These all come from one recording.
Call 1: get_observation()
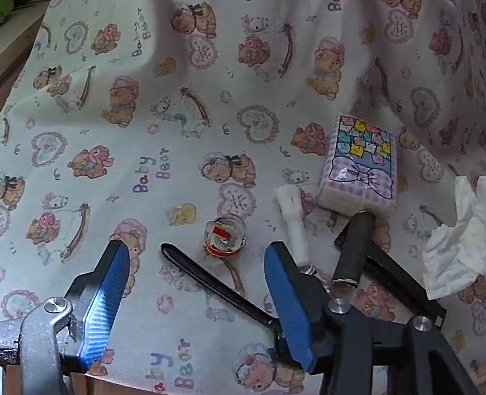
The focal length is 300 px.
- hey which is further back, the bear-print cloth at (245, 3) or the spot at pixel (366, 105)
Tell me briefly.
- The spot at pixel (366, 105), it's more distant.
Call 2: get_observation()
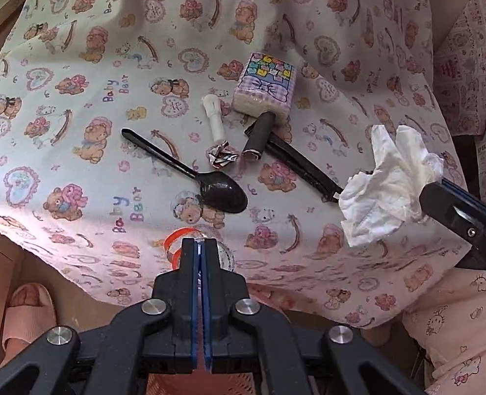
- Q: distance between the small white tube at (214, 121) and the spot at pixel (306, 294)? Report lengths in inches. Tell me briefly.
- Looks like 12.1 in.
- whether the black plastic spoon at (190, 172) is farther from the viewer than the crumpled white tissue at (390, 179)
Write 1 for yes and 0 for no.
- 1
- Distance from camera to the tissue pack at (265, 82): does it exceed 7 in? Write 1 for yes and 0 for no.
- 1
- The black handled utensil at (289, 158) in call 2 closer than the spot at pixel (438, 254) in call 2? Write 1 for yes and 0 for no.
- 1
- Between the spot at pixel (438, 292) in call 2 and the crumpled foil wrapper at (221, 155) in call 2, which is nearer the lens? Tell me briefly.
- I'd say the crumpled foil wrapper at (221, 155) in call 2.
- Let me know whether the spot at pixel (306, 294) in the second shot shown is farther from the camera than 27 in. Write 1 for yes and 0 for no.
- 0
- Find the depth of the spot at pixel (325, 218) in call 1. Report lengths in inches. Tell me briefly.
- Approximately 7.7 in.
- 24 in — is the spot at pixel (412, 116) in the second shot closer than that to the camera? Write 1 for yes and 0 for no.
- 1
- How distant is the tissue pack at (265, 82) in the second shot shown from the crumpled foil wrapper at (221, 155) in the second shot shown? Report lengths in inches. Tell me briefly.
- Just about 3.3 in.
